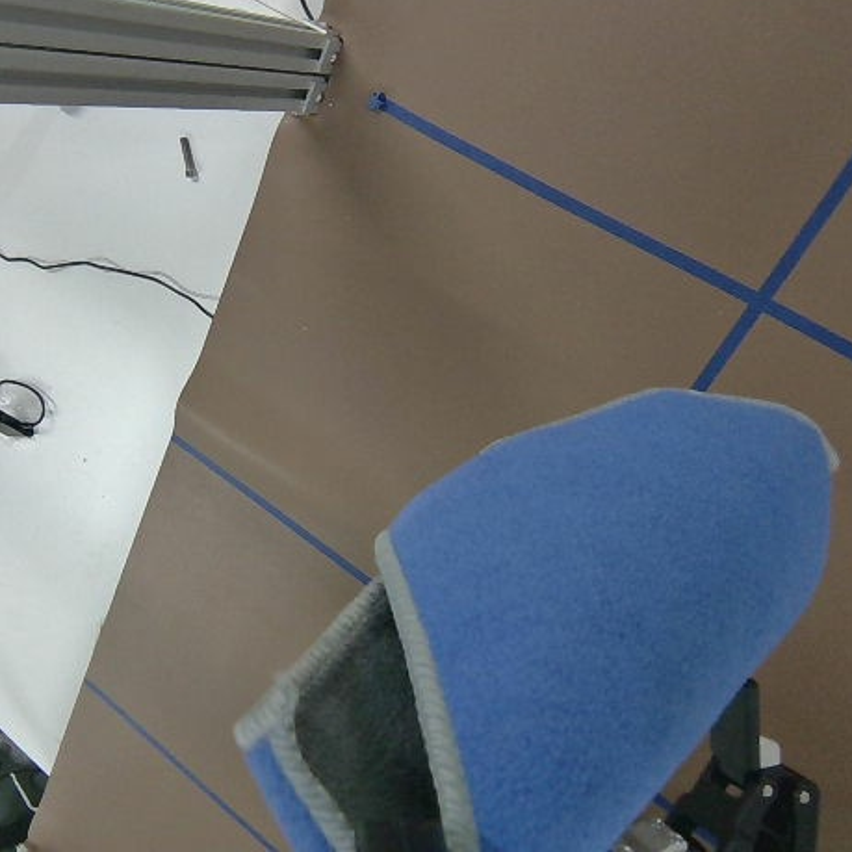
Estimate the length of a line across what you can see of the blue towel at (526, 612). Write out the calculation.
Actual span ≈ 8.2 cm
Edges: (403, 512), (692, 747)
Apparent span = √((692 − 403)² + (747 − 512)²) = 372 px
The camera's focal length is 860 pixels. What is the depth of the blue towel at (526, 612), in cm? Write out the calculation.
Distance from the camera = focal length × actual span / apparent span = 860 × 8.2 / 372 = 19.0 cm
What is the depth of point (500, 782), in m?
0.16
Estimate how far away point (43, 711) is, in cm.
134.3
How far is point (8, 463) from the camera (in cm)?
122.3
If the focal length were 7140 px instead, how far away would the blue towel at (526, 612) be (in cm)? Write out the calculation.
Distance from the camera = focal length × actual span / apparent span = 7140 × 8.2 / 372 = 157.4 cm
